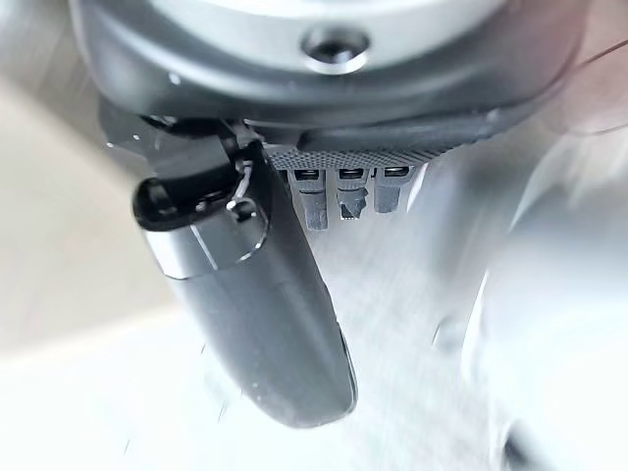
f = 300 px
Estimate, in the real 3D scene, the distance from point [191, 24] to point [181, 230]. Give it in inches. I get 1.3 in.
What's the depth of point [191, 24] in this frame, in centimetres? Close to 4.2 cm.
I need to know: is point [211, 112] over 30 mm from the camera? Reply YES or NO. YES
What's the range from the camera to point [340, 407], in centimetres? Depth: 9.2 cm.
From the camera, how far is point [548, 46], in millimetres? 45 mm, roughly.
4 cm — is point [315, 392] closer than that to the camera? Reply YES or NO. NO
